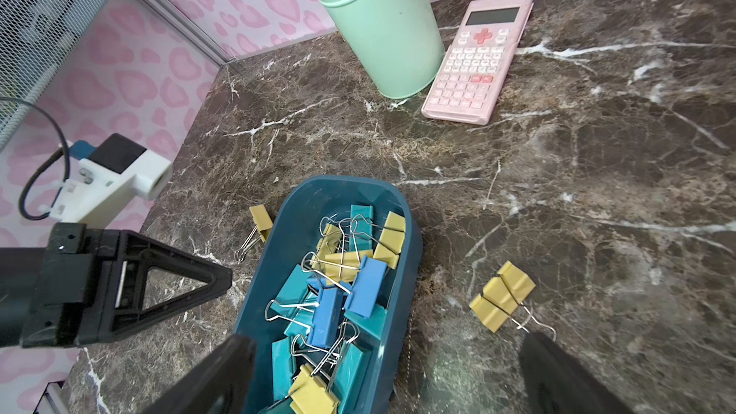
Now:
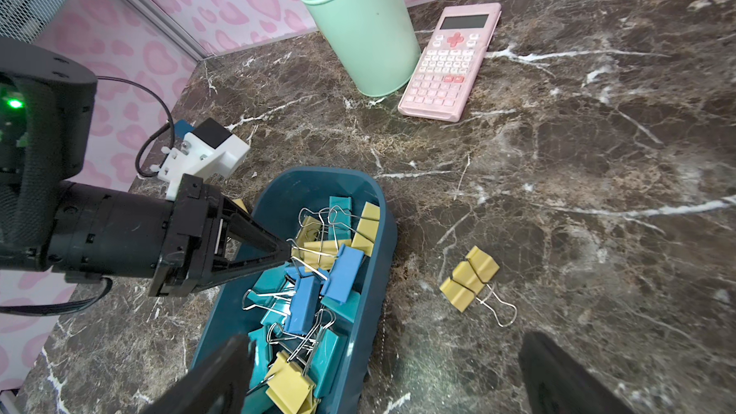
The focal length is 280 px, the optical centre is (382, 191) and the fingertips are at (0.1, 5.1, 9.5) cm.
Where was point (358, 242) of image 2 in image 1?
[380, 253]
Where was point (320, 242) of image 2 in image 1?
[341, 253]
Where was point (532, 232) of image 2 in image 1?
[572, 247]
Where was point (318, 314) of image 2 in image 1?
[341, 327]
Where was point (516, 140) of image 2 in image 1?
[552, 144]
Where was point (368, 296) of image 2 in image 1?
[395, 312]
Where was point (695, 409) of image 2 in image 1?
out of view
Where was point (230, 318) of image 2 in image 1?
[254, 327]
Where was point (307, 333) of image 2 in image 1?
[330, 346]
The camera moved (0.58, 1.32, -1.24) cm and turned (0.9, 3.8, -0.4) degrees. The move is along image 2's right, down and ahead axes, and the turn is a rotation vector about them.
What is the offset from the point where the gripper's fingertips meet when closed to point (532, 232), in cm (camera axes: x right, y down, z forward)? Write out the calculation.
In image 1: (572, 247)
Lens distortion: small
Corrected for the turn = (572, 247) rotated by (-0.9, -3.8, 0.4) degrees = (546, 250)
Disparity in y = 250 - 232 = 18 px
Pixels from centre = 250 - 191 = 59 px
Depth = (focal length × move down - pixels from centre × move ahead) / disparity = (280 × 1.32 - 59 × (-1.24)) / 18 = (369.6 - (-73.16)) / 18 = 442.76 / 18 = 24.6 cm
Right of the camera ≈ 13.2 cm
Down from the camera ≈ 3.4 cm
From the fingertips = (right, down, depth) - fingertips = (13.2, 3.4, 24.6) - (0.1, 5.1, 9.5) = (13.1, -1.7, 15.1) cm
Between the fingers? no
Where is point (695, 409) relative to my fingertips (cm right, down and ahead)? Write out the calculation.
In image 1: out of view, so can't triangulate
Depth ≈ 17.6 cm
Right of the camera ≈ 19.8 cm
Down from the camera ≈ 12.8 cm
From the fingertips = (right, down, depth) - fingertips = (19.8, 12.8, 17.6) - (0.1, 5.1, 9.5) = (19.7, 7.7, 8.1) cm
Between the fingers? no
